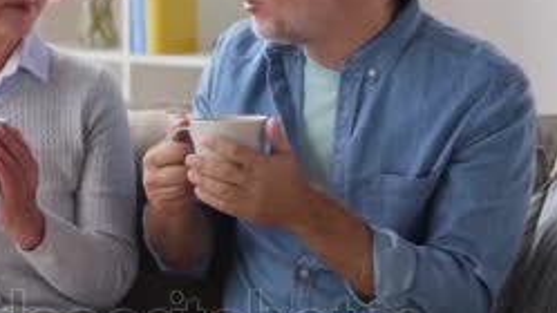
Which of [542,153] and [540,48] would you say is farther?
[540,48]

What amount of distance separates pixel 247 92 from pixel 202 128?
364mm

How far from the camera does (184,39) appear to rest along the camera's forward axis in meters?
4.46

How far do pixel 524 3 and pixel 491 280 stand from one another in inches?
76.1

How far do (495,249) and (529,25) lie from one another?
191 cm

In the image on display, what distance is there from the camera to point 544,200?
2.89 m

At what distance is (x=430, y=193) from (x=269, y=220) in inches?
10.4

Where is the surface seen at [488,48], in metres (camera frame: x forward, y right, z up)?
(2.66, 0.28, 0.15)

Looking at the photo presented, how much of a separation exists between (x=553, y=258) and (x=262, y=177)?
531 mm

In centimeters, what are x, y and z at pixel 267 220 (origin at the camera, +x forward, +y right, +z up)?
(247, -1, -8)

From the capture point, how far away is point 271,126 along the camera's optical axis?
8.17 feet

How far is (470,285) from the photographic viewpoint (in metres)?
2.53

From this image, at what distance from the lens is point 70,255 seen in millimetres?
2667

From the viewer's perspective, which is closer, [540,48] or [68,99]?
[68,99]

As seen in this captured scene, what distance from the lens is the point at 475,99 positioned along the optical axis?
2.60 meters

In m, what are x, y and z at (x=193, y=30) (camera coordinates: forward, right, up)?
(4.49, -0.20, 0.29)

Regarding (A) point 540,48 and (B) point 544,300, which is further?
(A) point 540,48

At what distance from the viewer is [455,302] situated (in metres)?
2.52

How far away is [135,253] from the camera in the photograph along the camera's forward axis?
9.15ft

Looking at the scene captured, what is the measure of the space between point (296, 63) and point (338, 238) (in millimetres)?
344

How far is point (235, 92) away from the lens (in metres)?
2.76
